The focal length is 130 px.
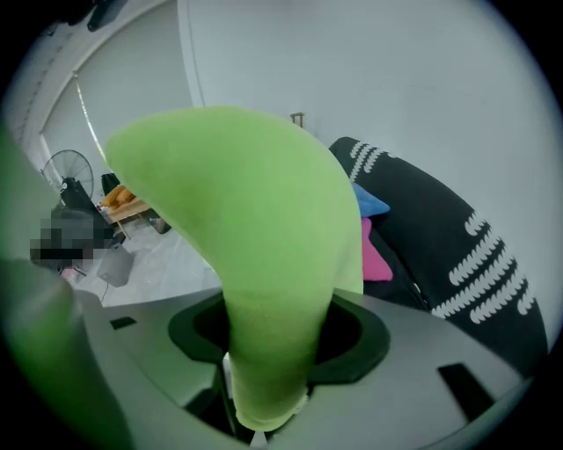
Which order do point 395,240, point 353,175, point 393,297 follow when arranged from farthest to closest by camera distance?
1. point 353,175
2. point 395,240
3. point 393,297

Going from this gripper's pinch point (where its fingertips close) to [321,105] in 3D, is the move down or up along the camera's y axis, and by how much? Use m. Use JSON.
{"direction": "up", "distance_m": 1.045}

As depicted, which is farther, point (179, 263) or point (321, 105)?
point (321, 105)

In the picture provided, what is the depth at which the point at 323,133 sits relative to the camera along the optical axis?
1015mm

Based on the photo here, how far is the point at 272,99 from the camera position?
1.03 meters

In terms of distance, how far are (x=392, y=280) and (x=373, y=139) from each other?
665 millimetres

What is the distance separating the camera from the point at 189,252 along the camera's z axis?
77.5 centimetres

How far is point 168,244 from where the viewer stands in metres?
1.09

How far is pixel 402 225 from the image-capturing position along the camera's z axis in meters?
0.39

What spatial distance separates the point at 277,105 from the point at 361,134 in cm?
96.1

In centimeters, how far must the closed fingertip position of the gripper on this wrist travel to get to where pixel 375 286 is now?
44.2

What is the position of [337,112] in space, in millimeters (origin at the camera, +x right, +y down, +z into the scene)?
(393, -778, 738)

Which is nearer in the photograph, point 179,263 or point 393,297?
point 393,297

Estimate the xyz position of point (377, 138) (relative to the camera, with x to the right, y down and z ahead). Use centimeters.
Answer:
(47.9, -41.6, 51.0)

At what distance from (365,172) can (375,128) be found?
0.25 meters

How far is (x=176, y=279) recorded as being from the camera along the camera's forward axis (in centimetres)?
58.2

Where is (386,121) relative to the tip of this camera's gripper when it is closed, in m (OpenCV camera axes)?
(0.491, -0.515, 0.319)

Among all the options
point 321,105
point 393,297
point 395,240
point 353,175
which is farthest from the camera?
point 321,105

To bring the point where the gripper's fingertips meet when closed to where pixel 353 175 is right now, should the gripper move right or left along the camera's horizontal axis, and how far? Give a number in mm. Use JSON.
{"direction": "right", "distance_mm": 390}

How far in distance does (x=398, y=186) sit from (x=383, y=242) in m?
0.23

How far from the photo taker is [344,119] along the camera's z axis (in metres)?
0.70

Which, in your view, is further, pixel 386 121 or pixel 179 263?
pixel 179 263

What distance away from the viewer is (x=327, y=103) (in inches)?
31.46

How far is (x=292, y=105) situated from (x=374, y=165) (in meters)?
1.15

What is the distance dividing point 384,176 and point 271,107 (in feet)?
4.13

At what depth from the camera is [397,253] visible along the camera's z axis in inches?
16.24

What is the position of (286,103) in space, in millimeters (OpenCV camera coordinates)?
(45, -1195, 1071)
